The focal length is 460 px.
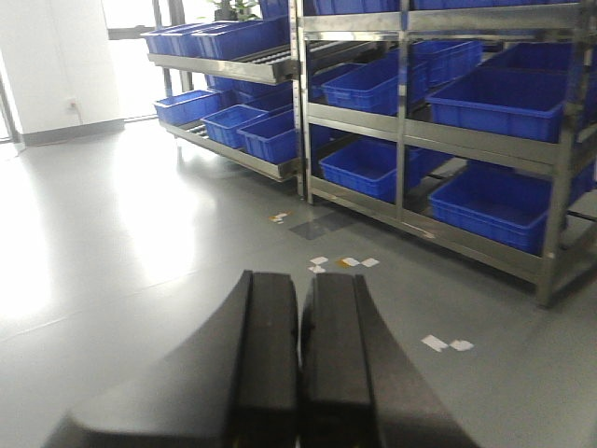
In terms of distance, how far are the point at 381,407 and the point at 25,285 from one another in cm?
210.7

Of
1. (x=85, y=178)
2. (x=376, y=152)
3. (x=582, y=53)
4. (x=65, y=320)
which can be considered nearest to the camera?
(x=582, y=53)

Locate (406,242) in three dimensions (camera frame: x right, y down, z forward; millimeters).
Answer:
(509, 168, 2008)

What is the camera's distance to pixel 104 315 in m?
1.646

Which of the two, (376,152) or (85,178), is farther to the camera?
(85,178)

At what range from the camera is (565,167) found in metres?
1.378

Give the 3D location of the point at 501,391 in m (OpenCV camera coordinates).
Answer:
(0.561, 0.496, 1.234)

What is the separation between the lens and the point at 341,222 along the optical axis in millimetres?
2225

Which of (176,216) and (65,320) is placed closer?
(65,320)

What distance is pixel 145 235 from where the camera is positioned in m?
2.217

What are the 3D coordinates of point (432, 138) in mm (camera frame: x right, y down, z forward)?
(529, -239, 1712)

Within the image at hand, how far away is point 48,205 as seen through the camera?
2620 millimetres

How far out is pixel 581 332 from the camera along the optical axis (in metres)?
1.426

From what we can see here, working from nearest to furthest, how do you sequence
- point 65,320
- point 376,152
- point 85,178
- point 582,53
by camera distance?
point 582,53, point 65,320, point 376,152, point 85,178

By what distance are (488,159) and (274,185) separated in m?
1.388

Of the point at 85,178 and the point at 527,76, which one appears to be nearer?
the point at 527,76

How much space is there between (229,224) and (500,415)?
144.9 cm

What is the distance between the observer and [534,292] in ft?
5.337

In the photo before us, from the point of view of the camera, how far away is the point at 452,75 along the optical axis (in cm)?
215.7

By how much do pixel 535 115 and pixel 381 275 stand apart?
76.9cm

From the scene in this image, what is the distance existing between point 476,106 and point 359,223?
83.9cm

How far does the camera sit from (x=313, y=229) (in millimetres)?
2180

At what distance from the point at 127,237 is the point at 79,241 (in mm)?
217
